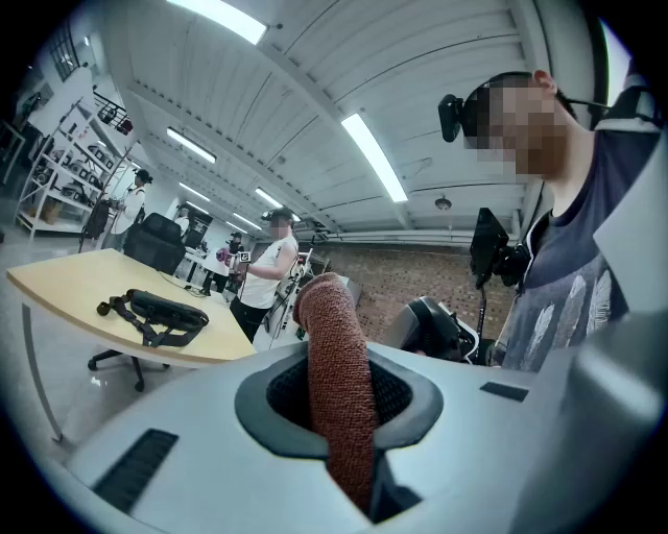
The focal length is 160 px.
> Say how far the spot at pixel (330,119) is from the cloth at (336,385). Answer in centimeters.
roughly 194.0 cm
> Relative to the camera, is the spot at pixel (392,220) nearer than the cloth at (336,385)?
no
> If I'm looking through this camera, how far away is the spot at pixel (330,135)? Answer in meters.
roughly 1.641 m
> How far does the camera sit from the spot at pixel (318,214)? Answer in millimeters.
roughly 3580 mm
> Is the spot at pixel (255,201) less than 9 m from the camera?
yes
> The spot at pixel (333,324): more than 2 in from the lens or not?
yes
